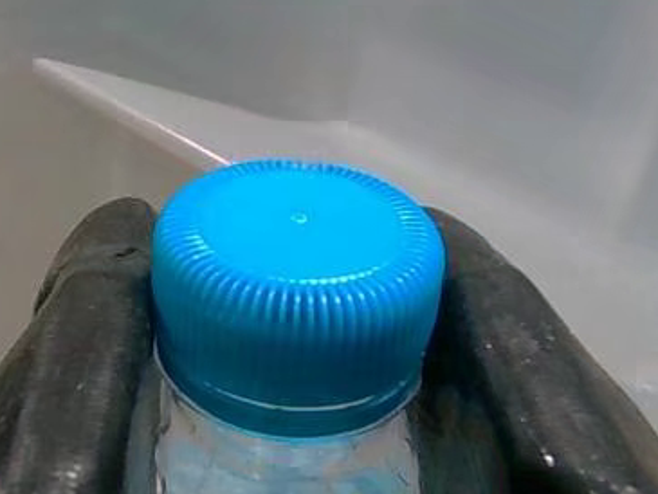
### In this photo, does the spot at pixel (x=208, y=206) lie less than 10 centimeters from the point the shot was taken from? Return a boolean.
True

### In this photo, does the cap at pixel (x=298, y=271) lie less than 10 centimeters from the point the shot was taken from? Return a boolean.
True

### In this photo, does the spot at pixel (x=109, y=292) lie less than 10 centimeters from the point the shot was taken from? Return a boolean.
True

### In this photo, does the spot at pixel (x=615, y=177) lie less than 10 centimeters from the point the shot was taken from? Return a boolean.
False

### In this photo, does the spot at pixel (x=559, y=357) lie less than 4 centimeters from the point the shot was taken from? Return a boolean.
False

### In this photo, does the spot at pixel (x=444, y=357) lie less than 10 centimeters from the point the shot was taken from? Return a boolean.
True

